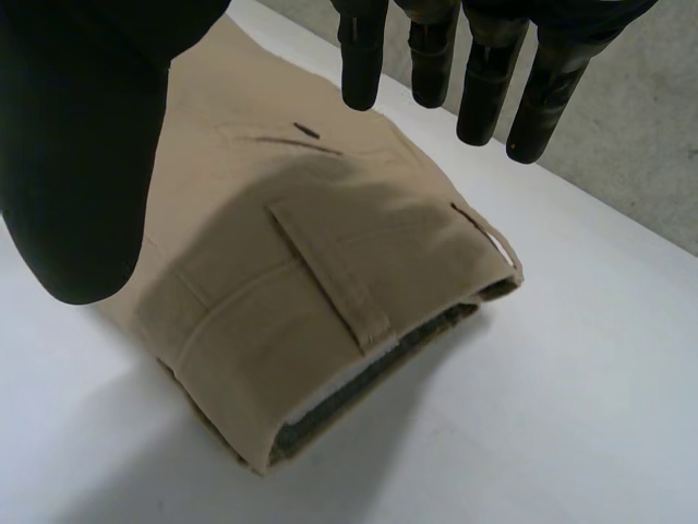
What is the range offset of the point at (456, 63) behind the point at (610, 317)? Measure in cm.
23 centimeters
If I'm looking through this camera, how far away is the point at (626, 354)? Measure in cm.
38 centimeters
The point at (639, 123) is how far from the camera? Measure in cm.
56 centimeters
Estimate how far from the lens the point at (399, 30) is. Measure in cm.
66 centimeters
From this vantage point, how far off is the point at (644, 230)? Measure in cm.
58 centimeters
